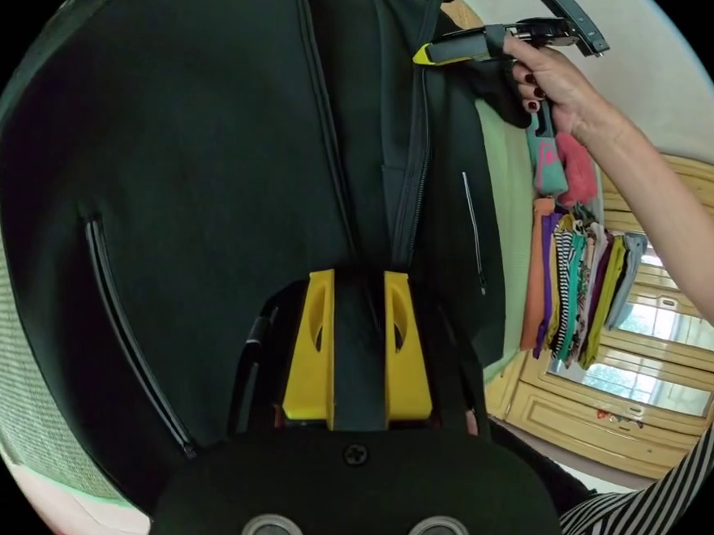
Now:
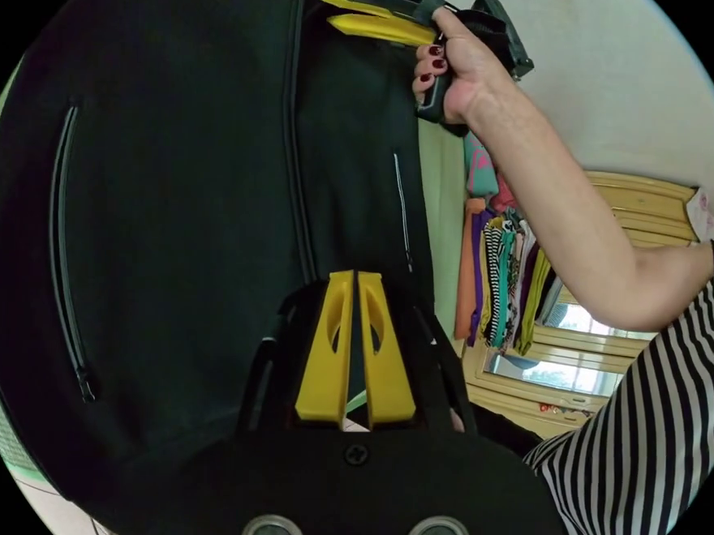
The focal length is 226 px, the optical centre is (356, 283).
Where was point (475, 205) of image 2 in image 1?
[544, 206]
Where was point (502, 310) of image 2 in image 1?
[570, 322]
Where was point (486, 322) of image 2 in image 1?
[553, 333]
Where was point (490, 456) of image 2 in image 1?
on the gripper
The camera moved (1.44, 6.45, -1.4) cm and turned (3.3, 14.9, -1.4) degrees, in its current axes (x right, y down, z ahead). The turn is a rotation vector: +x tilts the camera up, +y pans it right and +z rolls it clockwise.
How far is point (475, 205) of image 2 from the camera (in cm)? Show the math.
In image 1: (544, 206)
Lens distortion: too large to triangulate
Estimated depth ≈ 56.1 cm
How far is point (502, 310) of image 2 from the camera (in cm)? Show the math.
In image 1: (570, 322)
Lens distortion: too large to triangulate
Estimated depth ≈ 55.7 cm
